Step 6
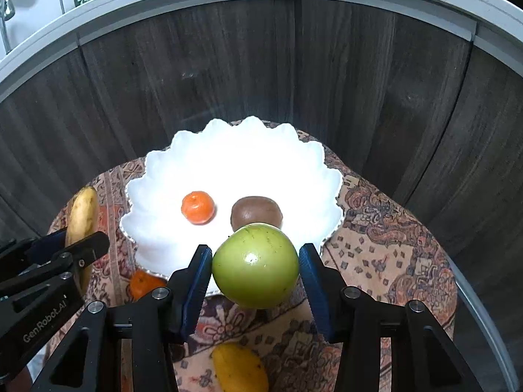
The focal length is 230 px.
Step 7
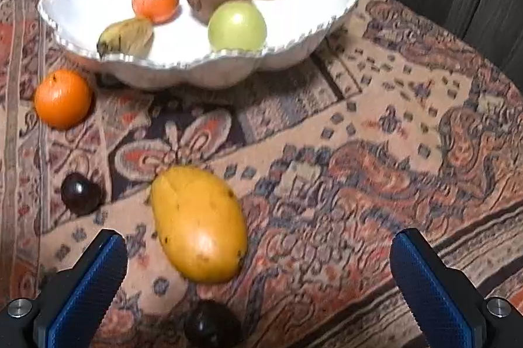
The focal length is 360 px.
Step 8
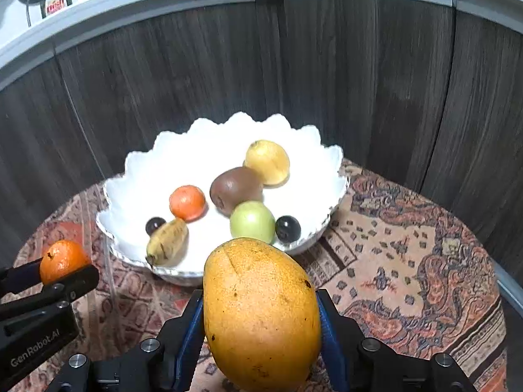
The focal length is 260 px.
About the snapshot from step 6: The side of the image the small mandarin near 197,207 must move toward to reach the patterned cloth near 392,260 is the right.
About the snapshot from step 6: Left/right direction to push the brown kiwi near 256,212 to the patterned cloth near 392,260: right.
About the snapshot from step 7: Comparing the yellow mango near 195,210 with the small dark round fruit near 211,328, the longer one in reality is the yellow mango.
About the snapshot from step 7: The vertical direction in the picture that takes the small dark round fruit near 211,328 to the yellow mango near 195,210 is up.
